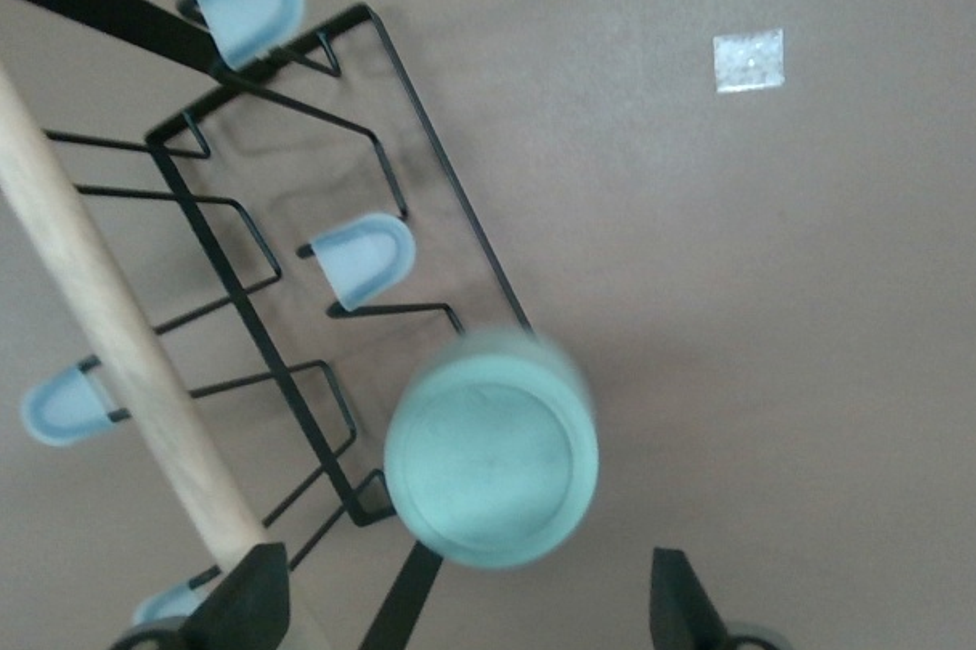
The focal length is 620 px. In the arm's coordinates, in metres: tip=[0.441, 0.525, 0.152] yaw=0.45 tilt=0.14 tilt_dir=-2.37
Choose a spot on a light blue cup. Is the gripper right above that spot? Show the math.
Light blue cup: at (492, 438)
Spot straight below the gripper: (497, 501)
Gap right in the image: about -0.001 m
Gap up in the image: about 0.021 m
Image right, in the arm's axes = (cos(yaw), sin(yaw)) = (cos(0.45), sin(0.45)) = (0.900, 0.435)
Image up, in the arm's axes = (-sin(yaw), cos(yaw)) = (-0.435, 0.900)
Move = gap right * image right + gap up * image up = -0.001 * (0.900, 0.435) + 0.021 * (-0.435, 0.900) = (-0.010, 0.018) m
Target = tip + move = (0.441, 0.525) + (-0.010, 0.018) = (0.431, 0.543) m
Distance to move = sqrt((-0.010)^2 + 0.018^2) = 0.021 m
Lined up (within 0.02 m)? 0.021 >= 0.02, so no
